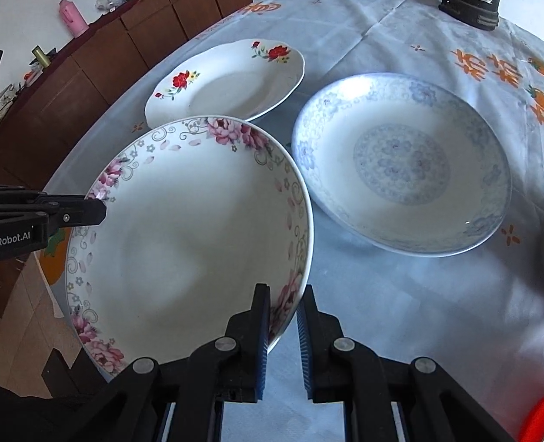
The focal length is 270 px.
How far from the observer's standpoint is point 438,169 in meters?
0.184

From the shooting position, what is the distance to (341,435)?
0.408 feet

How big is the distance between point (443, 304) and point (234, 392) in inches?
5.92

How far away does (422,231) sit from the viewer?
0.539ft

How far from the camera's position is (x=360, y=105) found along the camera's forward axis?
21.7 cm

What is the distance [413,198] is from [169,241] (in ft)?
0.582

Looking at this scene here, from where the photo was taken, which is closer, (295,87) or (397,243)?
(397,243)

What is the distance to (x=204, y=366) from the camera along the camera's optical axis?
66mm

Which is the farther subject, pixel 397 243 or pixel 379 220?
pixel 379 220

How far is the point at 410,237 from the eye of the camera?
163 millimetres

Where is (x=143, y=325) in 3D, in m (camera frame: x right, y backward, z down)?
(-0.083, -0.149, 0.067)

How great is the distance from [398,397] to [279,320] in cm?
6.3

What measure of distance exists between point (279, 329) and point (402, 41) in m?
0.388

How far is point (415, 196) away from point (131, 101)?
0.384m

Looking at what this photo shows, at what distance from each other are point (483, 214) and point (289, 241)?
0.468ft

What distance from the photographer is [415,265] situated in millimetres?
162

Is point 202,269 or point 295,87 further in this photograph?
point 295,87

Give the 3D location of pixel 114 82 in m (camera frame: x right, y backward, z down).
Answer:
(-1.092, -1.426, -0.950)

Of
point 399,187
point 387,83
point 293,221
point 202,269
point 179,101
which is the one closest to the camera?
point 293,221

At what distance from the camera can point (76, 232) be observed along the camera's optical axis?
15.9 centimetres

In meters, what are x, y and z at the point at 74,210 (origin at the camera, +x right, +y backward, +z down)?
(-0.133, -0.143, -0.007)

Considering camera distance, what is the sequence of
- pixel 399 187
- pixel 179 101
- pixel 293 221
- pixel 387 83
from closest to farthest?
pixel 293 221
pixel 399 187
pixel 387 83
pixel 179 101

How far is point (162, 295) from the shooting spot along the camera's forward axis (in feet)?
0.520
